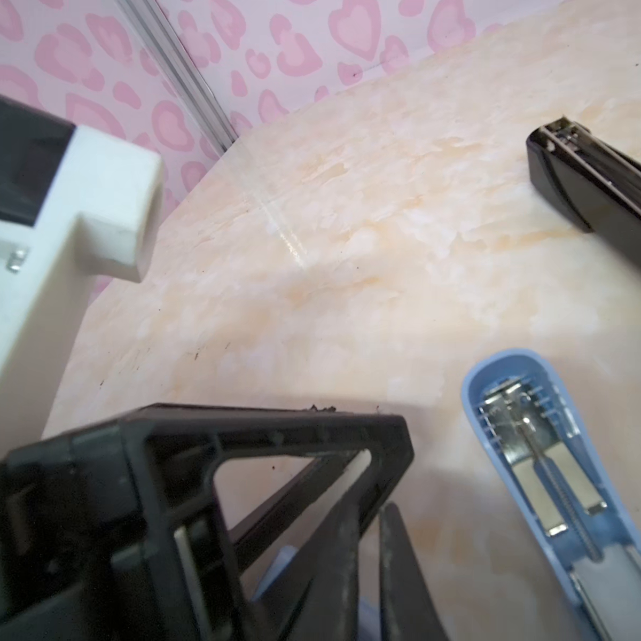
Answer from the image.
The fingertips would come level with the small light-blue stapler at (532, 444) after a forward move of 15 millimeters.
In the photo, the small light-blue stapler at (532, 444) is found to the right of the gripper.
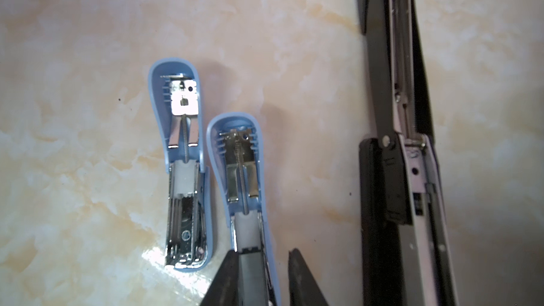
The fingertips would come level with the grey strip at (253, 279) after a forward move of 5 millimeters.
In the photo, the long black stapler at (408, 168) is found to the right of the gripper.
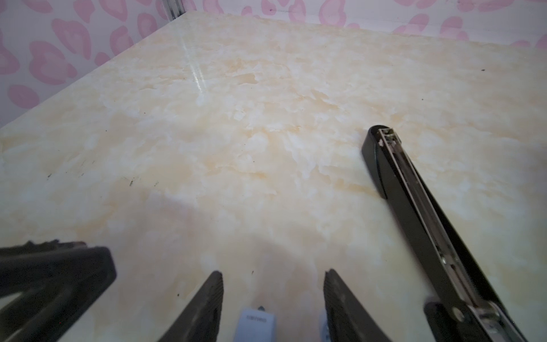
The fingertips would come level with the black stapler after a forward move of 51 millimeters.
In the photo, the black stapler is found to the right of the gripper.
